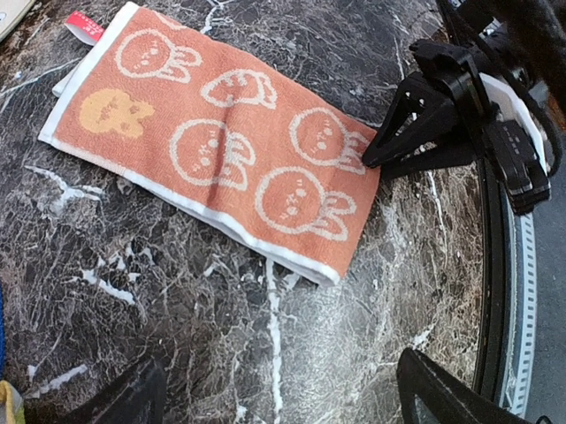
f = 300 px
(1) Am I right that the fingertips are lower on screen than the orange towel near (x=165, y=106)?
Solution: yes
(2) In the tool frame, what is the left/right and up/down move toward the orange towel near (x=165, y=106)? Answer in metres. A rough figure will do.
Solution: 0.08 to the left, 0.08 up
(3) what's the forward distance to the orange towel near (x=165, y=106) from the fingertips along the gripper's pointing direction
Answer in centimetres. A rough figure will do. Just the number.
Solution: 15
